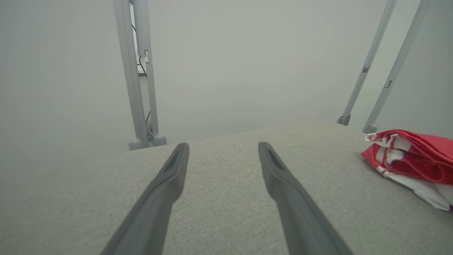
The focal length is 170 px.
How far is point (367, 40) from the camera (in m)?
0.812
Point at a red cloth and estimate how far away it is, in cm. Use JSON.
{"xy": [417, 165], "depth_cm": 24.0}
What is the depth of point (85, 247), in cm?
15.3
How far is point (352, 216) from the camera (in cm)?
20.3
